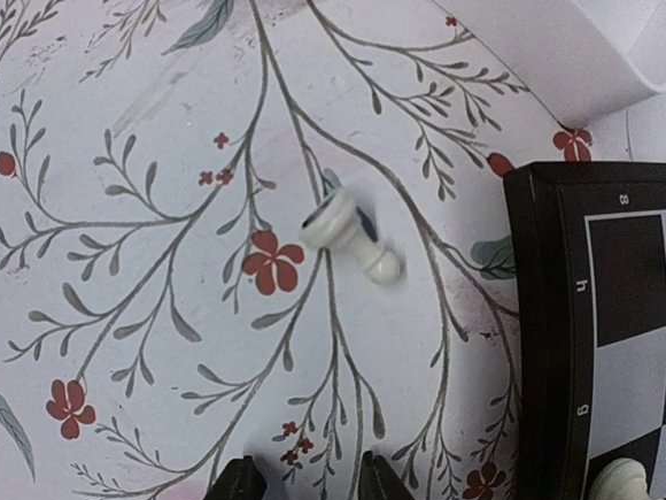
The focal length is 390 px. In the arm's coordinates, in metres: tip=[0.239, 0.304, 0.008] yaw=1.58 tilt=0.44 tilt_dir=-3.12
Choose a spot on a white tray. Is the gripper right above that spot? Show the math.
White tray: pixel (590, 56)
Going straight down, the gripper lands at: (305, 470)
Gap right in the picture ≈ 0.070 m
Gap up in the picture ≈ 0.101 m
Picture right, in the arm's axes = (cos(yaw), sin(yaw)) = (cos(1.58), sin(1.58)) = (-0.009, 1.000)
Picture up, in the arm's axes = (-sin(yaw), cos(yaw)) = (-1.000, -0.009)
Move = gap right * picture right + gap up * picture up = 0.070 * (-0.009, 1.000) + 0.101 * (-1.000, -0.009) = (-0.102, 0.069) m
Goal = tip + move = (0.239, 0.304) + (-0.102, 0.069) = (0.137, 0.373) m
Length of the move = sqrt((-0.102)^2 + 0.069^2) = 0.123 m
Lined up (within 0.02 m)? 0.123 >= 0.02, so no
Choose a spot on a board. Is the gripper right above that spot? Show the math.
Board: pixel (588, 221)
Going straight down, the gripper lands at: (305, 470)
Gap right in the picture ≈ 0.071 m
Gap up in the picture ≈ 0.063 m
Picture right, in the arm's axes = (cos(yaw), sin(yaw)) = (cos(1.58), sin(1.58)) = (-0.009, 1.000)
Picture up, in the arm's axes = (-sin(yaw), cos(yaw)) = (-1.000, -0.009)
Move = gap right * picture right + gap up * picture up = 0.071 * (-0.009, 1.000) + 0.063 * (-1.000, -0.009) = (-0.064, 0.070) m
Goal = tip + move = (0.239, 0.304) + (-0.064, 0.070) = (0.175, 0.374) m
Length of the move = sqrt((-0.064)^2 + 0.070^2) = 0.095 m
Lined up (within 0.02 m)? 0.095 >= 0.02, so no
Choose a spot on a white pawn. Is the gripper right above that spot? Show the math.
White pawn: pixel (333, 227)
Going straight down, the gripper lands at: (305, 470)
Gap right in the picture ≈ 0.009 m
Gap up in the picture ≈ 0.064 m
Picture right, in the arm's axes = (cos(yaw), sin(yaw)) = (cos(1.58), sin(1.58)) = (-0.009, 1.000)
Picture up, in the arm's axes = (-sin(yaw), cos(yaw)) = (-1.000, -0.009)
Move = gap right * picture right + gap up * picture up = 0.009 * (-0.009, 1.000) + 0.064 * (-1.000, -0.009) = (-0.064, 0.008) m
Goal = tip + move = (0.239, 0.304) + (-0.064, 0.008) = (0.175, 0.312) m
Length of the move = sqrt((-0.064)^2 + 0.008^2) = 0.064 m
Lined up (within 0.02 m)? 0.064 >= 0.02, so no
